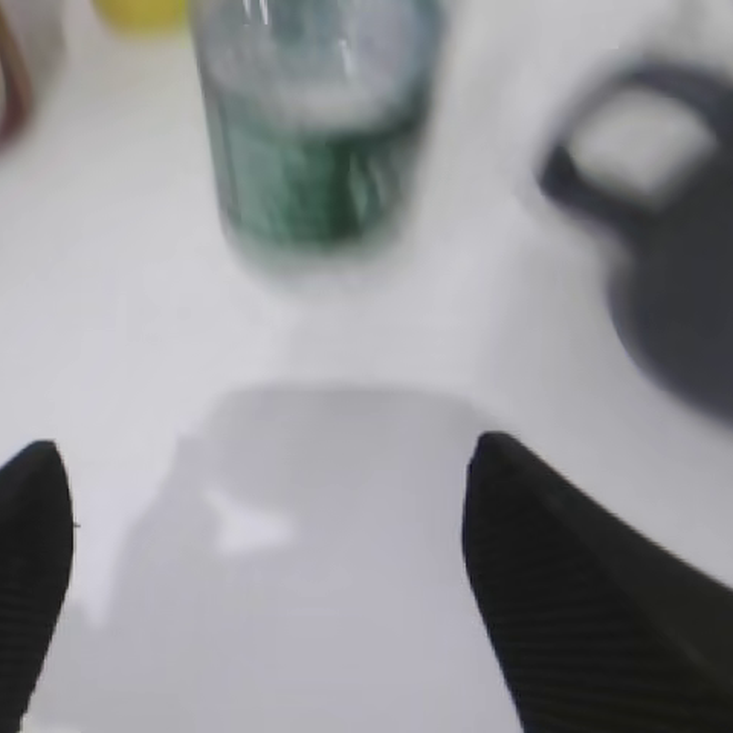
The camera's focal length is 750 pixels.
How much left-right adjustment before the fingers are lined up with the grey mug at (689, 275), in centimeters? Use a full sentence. The arm's lateral step to align the jaws with the grey mug at (689, 275) is 10.0 cm to the right.
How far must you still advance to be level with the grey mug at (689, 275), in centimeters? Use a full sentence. Depth-wise, along the approach, the grey mug at (689, 275) lies in front of the fingers by 6.6 cm.
